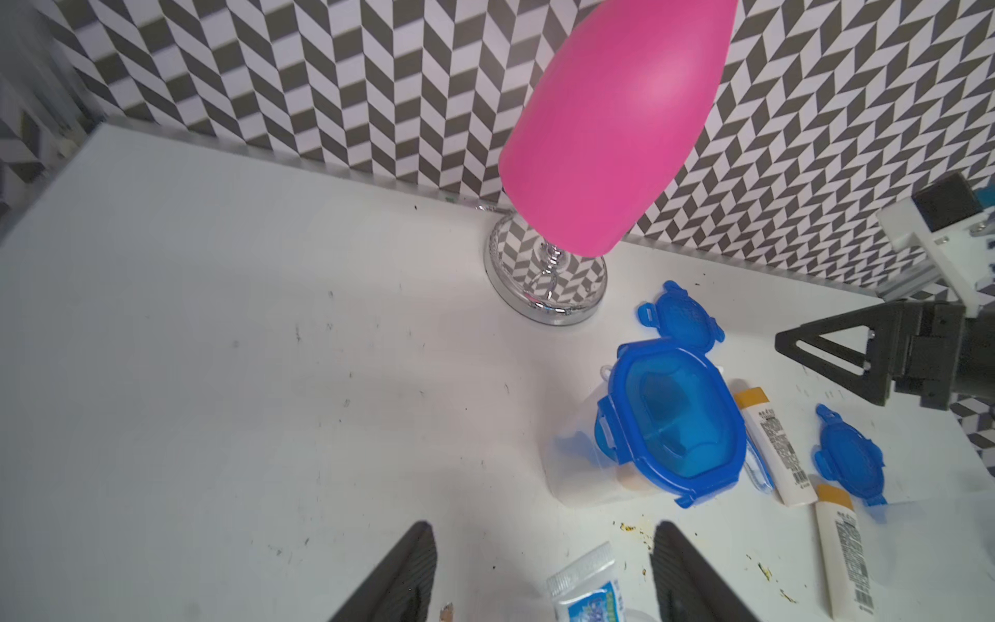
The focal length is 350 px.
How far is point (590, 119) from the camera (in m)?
0.151
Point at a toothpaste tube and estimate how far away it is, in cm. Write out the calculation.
Location: (584, 586)
Edge pixels: (547, 593), (617, 581)
Size in pixels = √((617 - 547)² + (593 - 581)²) = 71 px
Real size ≈ 5.8 cm
Depth = focal length × real size / size in pixels = 350 × 5.8 / 71 = 28.6 cm
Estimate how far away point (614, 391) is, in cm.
19.1
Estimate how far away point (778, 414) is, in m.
0.425
